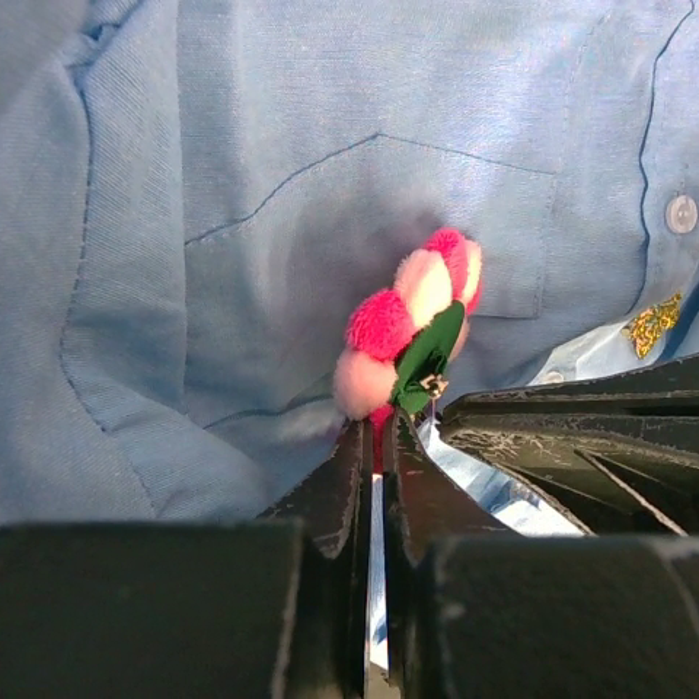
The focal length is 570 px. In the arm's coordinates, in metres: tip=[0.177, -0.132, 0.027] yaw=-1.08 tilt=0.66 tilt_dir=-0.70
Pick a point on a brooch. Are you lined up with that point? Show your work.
Brooch: pixel (411, 328)
Where the gripper would land, going straight down: (334, 379)
Offset right in the picture ≈ 0.012 m
Offset up in the picture ≈ 0.023 m
Picture right, in the arm's axes = (cos(yaw), sin(yaw)) = (cos(-1.08), sin(-1.08)) = (0.471, -0.882)
Picture up, in the arm's axes = (-sin(yaw), cos(yaw)) = (0.882, 0.471)
Move = offset right × picture right + offset up × picture up = 0.012 × (0.471, -0.882) + 0.023 × (0.882, 0.471) = (0.026, 0.000) m
Goal = tip + move = (0.177, -0.132) + (0.026, 0.000) = (0.203, -0.132) m
Length of the move = √(0.026² + 0.000²) = 0.026 m
Lined up (within 0.02 m)? 0.026 ≥ 0.02, so no
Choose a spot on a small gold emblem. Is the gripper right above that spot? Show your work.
Small gold emblem: pixel (653, 324)
Where the gripper would land, going straight down: (334, 379)
Offset right in the picture ≈ 0.166 m
Offset up in the picture ≈ -0.046 m (measured parallel to the ground, though from here the point appears above the landing spot)
Picture right, in the arm's axes = (cos(yaw), sin(yaw)) = (cos(-1.08), sin(-1.08)) = (0.471, -0.882)
Picture up, in the arm's axes = (-sin(yaw), cos(yaw)) = (0.882, 0.471)
Move = offset right × picture right + offset up × picture up = 0.166 × (0.471, -0.882) + (-0.046) × (0.882, 0.471) = (0.038, -0.168) m
Goal = tip + move = (0.177, -0.132) + (0.038, -0.168) = (0.215, -0.300) m
Length of the move = √(0.038² + (-0.168)²) = 0.172 m
Lined up (within 0.02 m)? 0.172 ≥ 0.02, so no
